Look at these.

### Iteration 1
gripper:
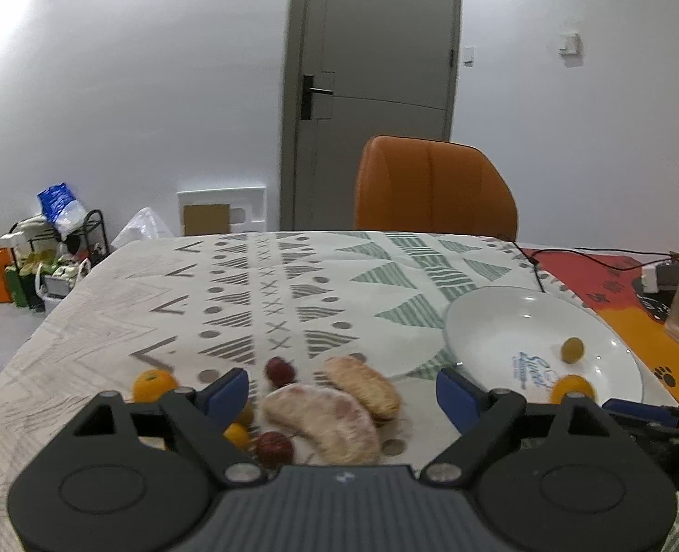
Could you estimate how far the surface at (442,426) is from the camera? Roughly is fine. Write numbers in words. twenty-two centimetres
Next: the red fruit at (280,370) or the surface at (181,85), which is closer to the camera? the red fruit at (280,370)
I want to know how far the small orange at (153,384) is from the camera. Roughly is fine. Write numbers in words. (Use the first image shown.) twenty centimetres
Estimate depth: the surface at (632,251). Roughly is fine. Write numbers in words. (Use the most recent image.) sixty-eight centimetres

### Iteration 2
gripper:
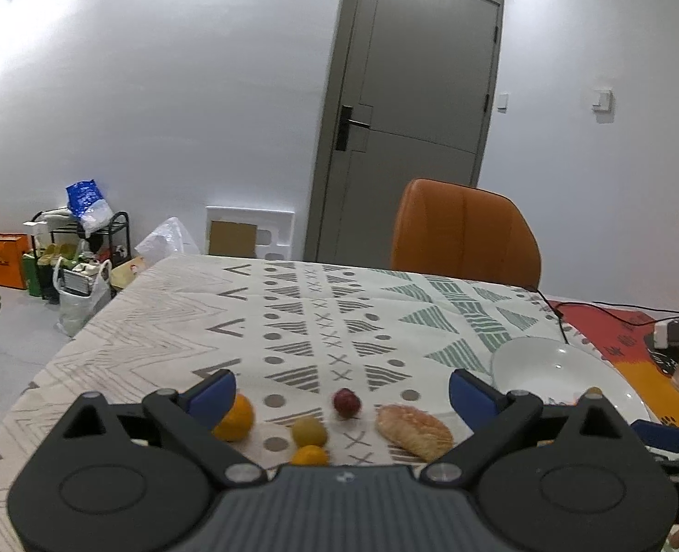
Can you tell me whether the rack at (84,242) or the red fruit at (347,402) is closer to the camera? the red fruit
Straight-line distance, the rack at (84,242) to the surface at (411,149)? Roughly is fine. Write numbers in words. one hundred seventy-eight centimetres
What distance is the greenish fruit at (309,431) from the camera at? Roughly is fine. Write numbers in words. twenty-two centimetres
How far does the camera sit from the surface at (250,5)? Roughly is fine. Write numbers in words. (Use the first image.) one hundred twenty-one centimetres
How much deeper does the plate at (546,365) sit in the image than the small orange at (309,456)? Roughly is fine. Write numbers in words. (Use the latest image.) thirteen centimetres

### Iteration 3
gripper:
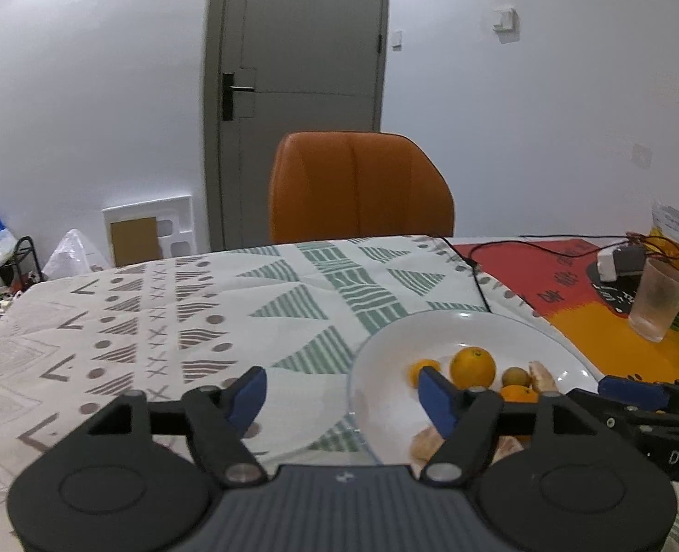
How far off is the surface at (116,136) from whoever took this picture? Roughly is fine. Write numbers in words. one hundred twenty-two centimetres

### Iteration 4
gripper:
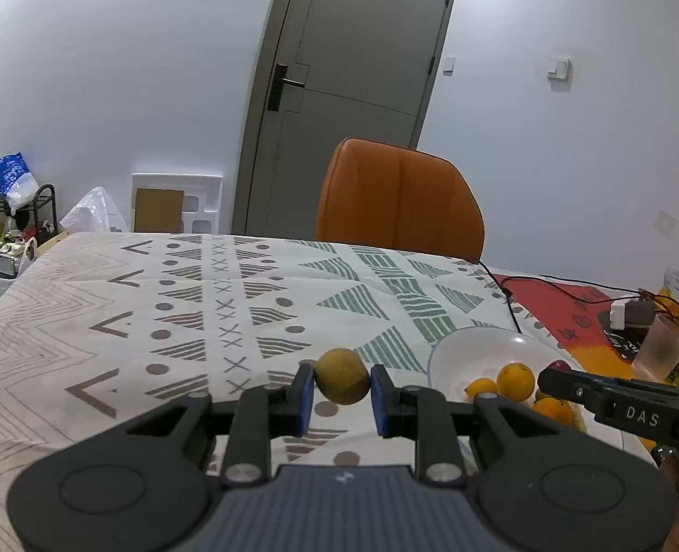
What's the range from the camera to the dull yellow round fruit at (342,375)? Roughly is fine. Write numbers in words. thirteen centimetres
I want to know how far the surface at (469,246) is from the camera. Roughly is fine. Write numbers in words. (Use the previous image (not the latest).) fifty-seven centimetres
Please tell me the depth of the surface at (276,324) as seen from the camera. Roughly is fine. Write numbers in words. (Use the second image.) thirty-eight centimetres
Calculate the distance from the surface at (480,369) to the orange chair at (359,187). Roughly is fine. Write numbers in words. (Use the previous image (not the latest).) sixty-two centimetres
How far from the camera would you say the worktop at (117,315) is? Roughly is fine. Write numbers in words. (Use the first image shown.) thirty-one centimetres
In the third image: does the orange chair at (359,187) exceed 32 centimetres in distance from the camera yes
